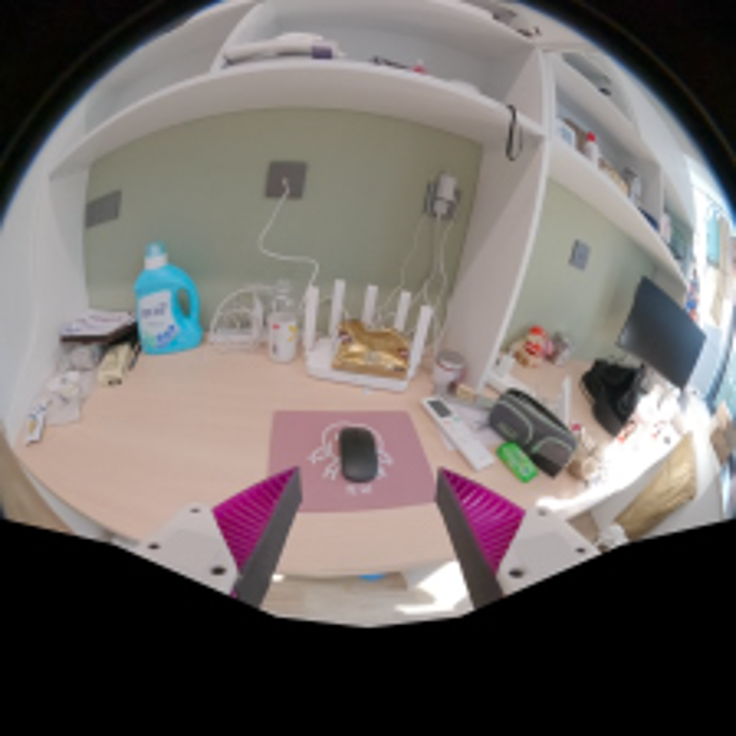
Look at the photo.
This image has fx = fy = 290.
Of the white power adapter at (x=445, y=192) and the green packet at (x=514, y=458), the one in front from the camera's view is the green packet.
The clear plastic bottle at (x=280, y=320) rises 7 inches from the table.
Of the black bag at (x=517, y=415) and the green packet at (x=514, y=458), the black bag is taller.
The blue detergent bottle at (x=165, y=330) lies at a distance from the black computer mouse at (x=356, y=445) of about 21 inches.
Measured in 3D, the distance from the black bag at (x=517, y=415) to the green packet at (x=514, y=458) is 3 inches.
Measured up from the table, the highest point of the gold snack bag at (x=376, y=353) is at 5 inches.
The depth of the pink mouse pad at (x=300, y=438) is 18 inches.
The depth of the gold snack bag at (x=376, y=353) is 23 inches.
